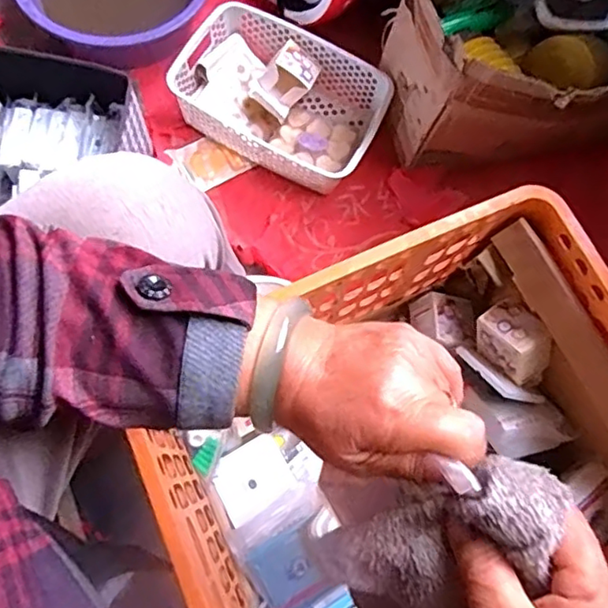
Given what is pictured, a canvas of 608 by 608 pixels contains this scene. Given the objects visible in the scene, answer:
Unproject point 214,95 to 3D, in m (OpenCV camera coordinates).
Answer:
(-0.136, -0.318, 0.896)

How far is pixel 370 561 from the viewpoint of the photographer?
0.308 meters

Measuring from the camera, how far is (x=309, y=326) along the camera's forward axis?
1.098 feet

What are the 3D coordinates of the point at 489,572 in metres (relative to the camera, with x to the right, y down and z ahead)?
(0.079, 0.113, 0.268)

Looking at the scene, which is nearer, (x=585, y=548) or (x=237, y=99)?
(x=585, y=548)

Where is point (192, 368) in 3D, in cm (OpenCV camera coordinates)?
(-5.6, 3.2, 30.8)

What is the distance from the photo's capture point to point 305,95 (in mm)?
924

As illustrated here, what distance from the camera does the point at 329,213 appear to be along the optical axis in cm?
89.5

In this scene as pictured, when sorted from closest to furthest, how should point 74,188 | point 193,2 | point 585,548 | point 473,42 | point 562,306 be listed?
point 585,548
point 74,188
point 562,306
point 473,42
point 193,2

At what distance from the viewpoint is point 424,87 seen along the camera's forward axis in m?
0.780

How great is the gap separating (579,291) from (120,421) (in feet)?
1.589

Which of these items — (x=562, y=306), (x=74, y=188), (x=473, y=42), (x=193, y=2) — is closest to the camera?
(x=74, y=188)

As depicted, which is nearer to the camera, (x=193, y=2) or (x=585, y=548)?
(x=585, y=548)

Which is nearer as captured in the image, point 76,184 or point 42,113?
point 76,184

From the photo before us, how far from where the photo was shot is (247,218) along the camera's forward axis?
88.2 cm

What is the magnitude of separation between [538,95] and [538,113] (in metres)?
0.031

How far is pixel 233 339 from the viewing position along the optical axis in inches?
12.17

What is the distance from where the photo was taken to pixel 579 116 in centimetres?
72.7

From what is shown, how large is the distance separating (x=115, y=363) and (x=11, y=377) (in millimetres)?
51

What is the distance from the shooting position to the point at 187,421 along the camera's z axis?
32.4 centimetres

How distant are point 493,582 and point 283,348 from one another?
0.141 m

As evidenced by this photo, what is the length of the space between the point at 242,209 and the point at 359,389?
63.9 cm

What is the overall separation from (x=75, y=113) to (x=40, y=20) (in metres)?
0.178
